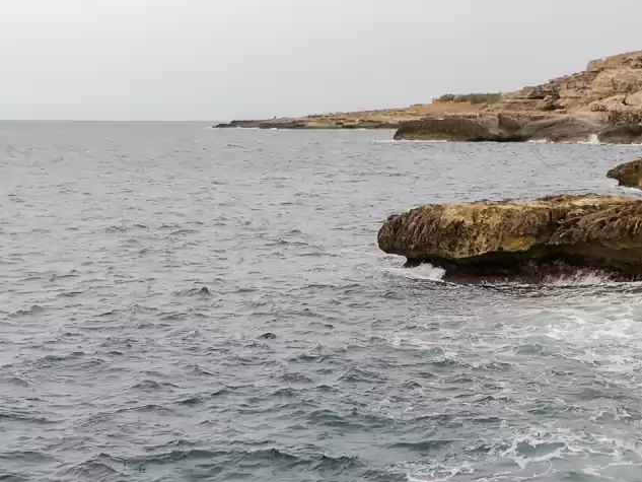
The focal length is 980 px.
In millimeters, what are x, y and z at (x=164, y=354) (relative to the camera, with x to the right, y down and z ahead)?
(-3257, 2473, 21888)

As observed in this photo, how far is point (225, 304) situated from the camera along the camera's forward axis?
27280 mm

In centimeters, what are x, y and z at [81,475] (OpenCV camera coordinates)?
(-335, 338, 1469)

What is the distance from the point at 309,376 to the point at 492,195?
3022cm

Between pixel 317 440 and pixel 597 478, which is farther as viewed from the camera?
pixel 317 440

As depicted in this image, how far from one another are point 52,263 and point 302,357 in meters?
17.6

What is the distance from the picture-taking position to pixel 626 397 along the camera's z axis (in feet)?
52.3

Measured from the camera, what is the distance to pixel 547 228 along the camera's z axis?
87.2 feet

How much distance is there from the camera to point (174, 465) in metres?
14.9

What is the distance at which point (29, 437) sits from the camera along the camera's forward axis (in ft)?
54.2

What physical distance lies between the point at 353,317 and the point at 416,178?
4327 centimetres

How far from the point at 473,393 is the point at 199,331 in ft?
29.1

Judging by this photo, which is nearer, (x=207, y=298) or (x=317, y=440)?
(x=317, y=440)

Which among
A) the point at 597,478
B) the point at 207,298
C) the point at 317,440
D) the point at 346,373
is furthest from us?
the point at 207,298

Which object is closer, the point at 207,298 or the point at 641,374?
the point at 641,374

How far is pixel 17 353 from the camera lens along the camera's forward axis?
2240 centimetres

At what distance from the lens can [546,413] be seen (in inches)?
617

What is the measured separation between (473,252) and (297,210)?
24659 mm

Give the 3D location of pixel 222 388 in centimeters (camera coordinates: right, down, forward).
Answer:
(-178, 278, 1888)

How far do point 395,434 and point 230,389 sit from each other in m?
4.33

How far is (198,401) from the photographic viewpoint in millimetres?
18140

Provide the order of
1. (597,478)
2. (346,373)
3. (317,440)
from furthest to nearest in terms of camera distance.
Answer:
(346,373), (317,440), (597,478)

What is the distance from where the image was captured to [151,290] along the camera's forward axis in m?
29.9
